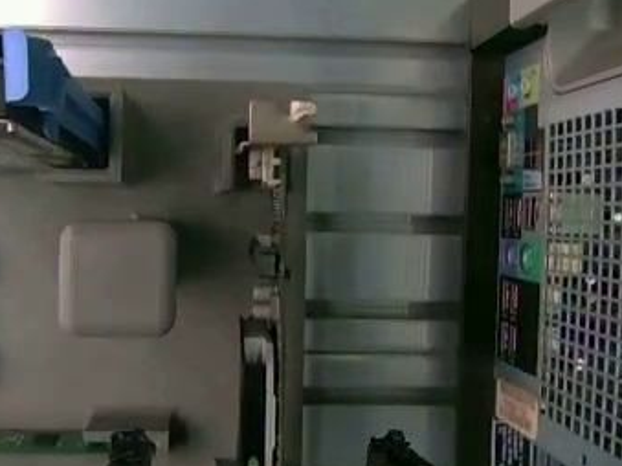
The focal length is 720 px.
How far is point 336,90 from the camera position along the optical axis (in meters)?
0.333

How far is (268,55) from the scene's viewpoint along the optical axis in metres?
0.328

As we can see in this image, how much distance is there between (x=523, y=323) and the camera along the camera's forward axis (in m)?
0.305

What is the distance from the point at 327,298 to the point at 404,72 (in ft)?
0.358

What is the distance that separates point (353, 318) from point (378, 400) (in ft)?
0.132

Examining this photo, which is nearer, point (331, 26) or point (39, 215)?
point (39, 215)

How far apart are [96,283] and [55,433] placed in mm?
158

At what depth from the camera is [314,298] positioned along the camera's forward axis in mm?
336

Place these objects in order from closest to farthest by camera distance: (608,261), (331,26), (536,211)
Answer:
(608,261)
(536,211)
(331,26)

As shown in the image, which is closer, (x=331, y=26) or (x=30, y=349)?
(x=30, y=349)

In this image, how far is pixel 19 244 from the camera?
0.304m

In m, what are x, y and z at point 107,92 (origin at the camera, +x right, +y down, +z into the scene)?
(-0.079, -0.054, 0.273)

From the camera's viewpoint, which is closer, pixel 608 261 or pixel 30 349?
pixel 608 261

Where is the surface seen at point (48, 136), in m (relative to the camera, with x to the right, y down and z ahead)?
(-0.072, -0.026, 0.192)

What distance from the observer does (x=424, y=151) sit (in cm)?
33.9

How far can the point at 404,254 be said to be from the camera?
0.340 m

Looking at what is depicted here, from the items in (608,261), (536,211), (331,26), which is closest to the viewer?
(608,261)

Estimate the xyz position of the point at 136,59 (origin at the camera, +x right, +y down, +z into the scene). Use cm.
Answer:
(-7.9, -7.8, 31.9)

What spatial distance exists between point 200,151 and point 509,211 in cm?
13.5

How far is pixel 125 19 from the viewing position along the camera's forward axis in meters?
0.317

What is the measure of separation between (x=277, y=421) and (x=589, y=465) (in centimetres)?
10.7

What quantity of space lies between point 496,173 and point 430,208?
3.4cm

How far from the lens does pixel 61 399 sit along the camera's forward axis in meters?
0.310
